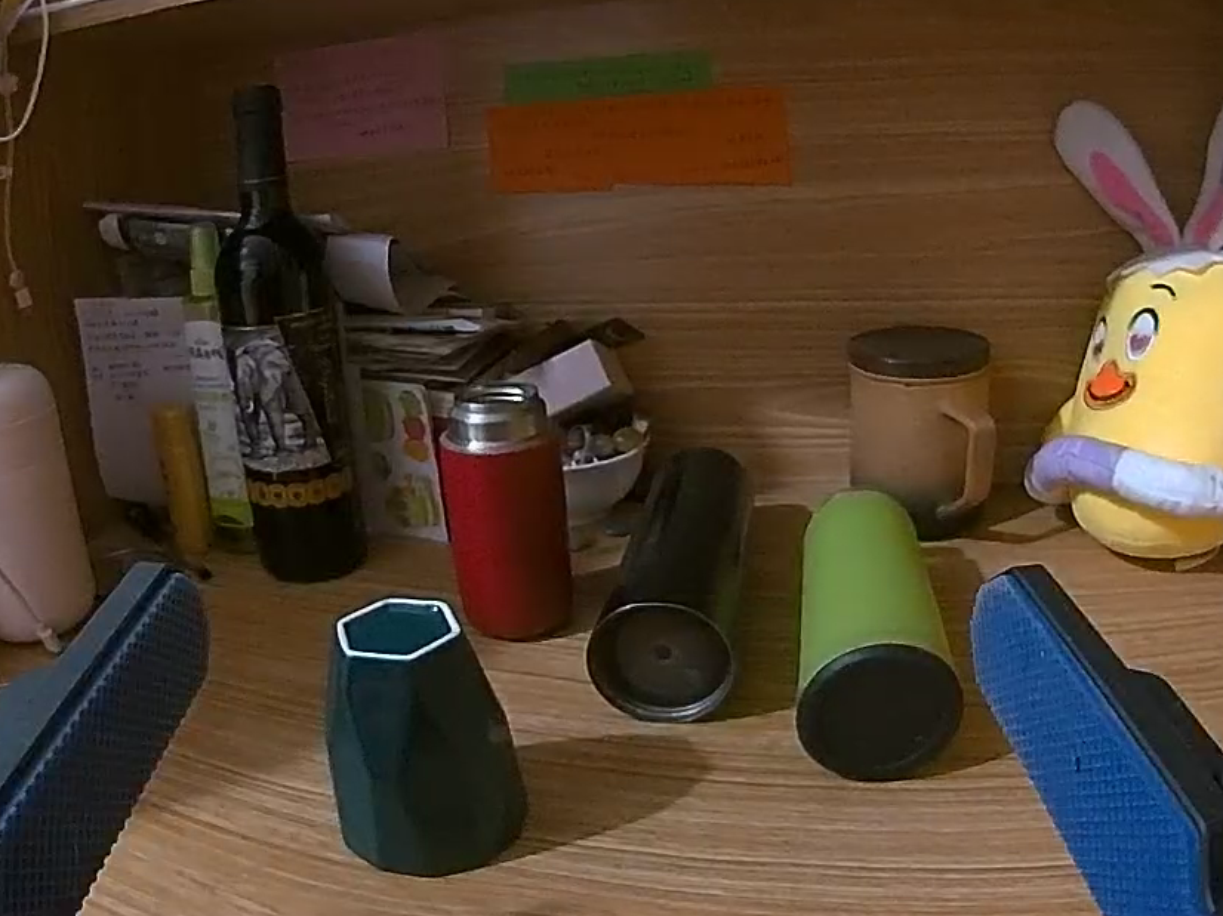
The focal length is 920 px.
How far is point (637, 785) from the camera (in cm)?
33.7
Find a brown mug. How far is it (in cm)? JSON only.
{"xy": [918, 382], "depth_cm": 50.1}
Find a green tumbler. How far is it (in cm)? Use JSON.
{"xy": [878, 677], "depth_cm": 31.1}
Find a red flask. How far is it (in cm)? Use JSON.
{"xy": [499, 456], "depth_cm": 43.4}
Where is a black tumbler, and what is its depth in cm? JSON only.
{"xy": [664, 635], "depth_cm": 37.5}
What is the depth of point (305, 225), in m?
0.52
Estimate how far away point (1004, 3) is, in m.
0.52
